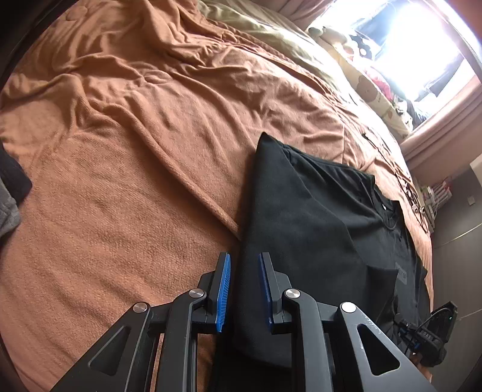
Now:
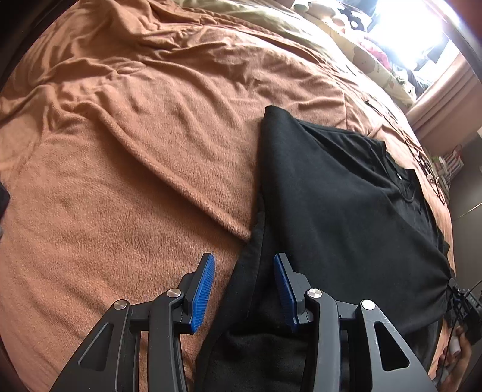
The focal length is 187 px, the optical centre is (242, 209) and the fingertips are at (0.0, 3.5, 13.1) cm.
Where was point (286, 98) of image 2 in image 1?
[294, 131]
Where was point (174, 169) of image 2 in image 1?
[204, 188]
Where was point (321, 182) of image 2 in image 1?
[312, 209]
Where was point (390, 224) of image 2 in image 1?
[370, 249]
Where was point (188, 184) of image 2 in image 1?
[216, 205]
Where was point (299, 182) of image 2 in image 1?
[290, 207]
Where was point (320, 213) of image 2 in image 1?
[308, 234]
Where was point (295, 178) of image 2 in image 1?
[286, 203]
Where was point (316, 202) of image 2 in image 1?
[305, 225]
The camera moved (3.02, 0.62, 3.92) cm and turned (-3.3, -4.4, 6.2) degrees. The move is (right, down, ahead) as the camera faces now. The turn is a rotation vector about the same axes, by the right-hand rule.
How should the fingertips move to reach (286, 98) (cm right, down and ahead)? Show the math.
In image 1: (294, 131)
Lens distortion: too large to triangulate
Estimated depth ≈ 25.6 cm
Right of the camera ≈ 7.2 cm
Down from the camera ≈ -17.8 cm
Offset = (right, down, depth) - fingertips = (7.2, -17.8, 25.6) - (0.0, 3.5, 13.1) = (7.2, -21.3, 12.5) cm
Between the fingers? no
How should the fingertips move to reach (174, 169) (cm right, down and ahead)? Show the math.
In image 1: (204, 188)
Lens distortion: too large to triangulate
Estimated depth ≈ 14.8 cm
Right of the camera ≈ -5.8 cm
Down from the camera ≈ -3.4 cm
Offset = (right, down, depth) - fingertips = (-5.8, -3.4, 14.8) - (0.0, 3.5, 13.1) = (-5.8, -6.9, 1.7) cm
Between the fingers? no
